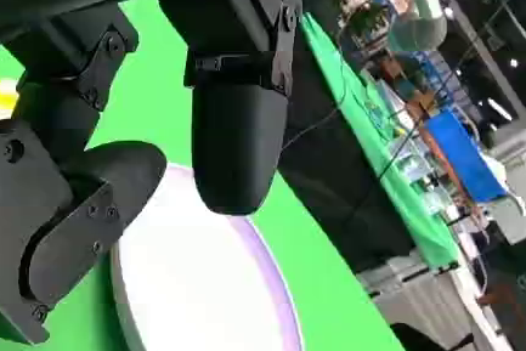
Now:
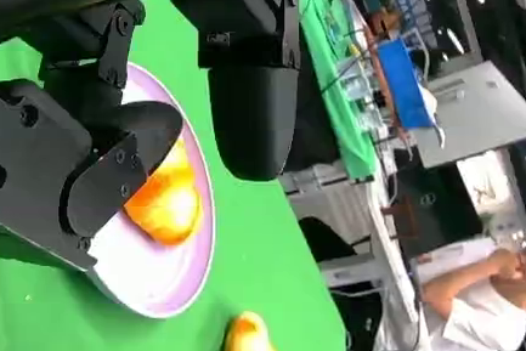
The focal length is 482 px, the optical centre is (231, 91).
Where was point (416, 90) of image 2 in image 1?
[478, 159]
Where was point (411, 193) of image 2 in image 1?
[504, 277]
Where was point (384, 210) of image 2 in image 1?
[480, 300]
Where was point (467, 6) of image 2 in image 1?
[501, 72]
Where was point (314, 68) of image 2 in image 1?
[365, 154]
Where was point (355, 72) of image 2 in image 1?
[408, 151]
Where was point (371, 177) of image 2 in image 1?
[454, 264]
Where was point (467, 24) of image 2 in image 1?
[506, 90]
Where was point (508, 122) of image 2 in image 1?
out of view
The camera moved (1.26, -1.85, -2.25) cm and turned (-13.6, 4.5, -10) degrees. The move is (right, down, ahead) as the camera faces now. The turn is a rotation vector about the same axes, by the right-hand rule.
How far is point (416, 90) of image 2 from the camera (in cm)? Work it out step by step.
Same point in image 1: (478, 159)
Lens distortion: small
Corrected for the turn = (478, 159) rotated by (13.6, -4.5, 10) degrees = (424, 81)
Shift in y = 81 - 90 = -9 px, too small to triangulate
Depth by eye ≈ 116.5 cm
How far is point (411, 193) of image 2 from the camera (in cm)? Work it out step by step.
Same point in image 1: (504, 277)
Lens distortion: small
Corrected for the turn = (504, 277) rotated by (13.6, -4.5, 10) degrees = (417, 187)
Shift in x = 417 - 411 = 6 px, too small to triangulate
Depth by eye ≈ 136.3 cm
